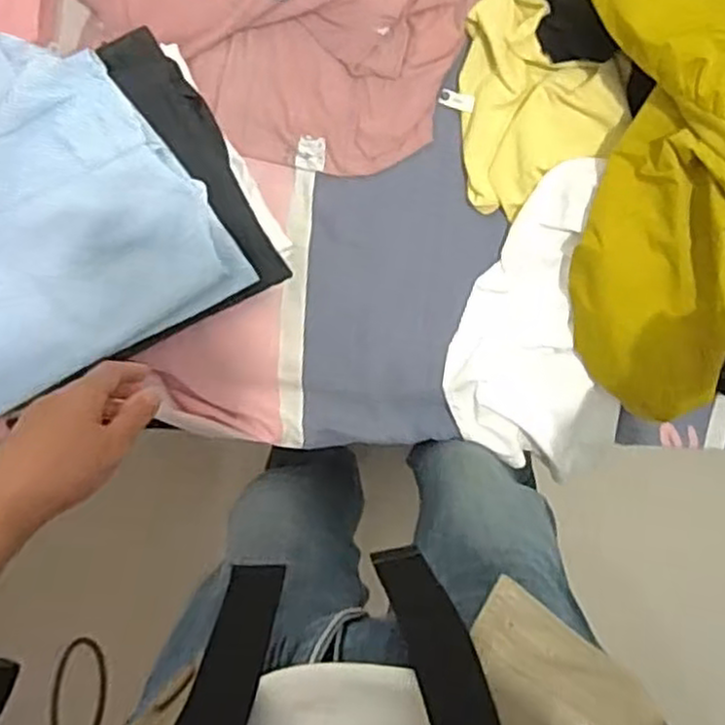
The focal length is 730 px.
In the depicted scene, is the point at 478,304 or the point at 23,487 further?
the point at 478,304

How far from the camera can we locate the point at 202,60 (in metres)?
0.74

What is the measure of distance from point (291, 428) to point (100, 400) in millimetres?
356

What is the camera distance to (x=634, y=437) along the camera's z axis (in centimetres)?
81.2

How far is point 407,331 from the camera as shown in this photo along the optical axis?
78.8 cm

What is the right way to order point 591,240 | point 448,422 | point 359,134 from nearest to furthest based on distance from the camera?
point 591,240
point 359,134
point 448,422

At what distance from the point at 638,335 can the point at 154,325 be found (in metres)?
0.46

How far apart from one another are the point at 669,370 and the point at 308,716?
0.46 m

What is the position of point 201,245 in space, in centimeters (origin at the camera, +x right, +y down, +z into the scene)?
(-14.2, -10.9, 68.8)

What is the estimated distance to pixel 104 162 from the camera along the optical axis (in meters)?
0.66

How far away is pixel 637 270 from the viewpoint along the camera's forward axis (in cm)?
66.1

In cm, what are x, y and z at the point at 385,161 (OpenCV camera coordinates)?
(2.6, -21.0, 74.7)

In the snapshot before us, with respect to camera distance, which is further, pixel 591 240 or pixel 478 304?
pixel 478 304

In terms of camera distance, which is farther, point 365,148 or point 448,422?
point 448,422

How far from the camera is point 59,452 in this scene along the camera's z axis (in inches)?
18.06

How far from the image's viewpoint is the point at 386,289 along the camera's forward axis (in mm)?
785

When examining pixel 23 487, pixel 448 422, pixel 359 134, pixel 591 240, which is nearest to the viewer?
pixel 23 487

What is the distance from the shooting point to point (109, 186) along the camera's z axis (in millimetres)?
663

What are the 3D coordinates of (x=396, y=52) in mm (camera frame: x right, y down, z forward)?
(35, -314, 713)

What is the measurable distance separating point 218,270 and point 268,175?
0.408ft

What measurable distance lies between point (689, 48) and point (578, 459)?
474 millimetres

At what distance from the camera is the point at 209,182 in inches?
27.17

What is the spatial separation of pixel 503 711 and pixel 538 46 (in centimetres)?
59.5
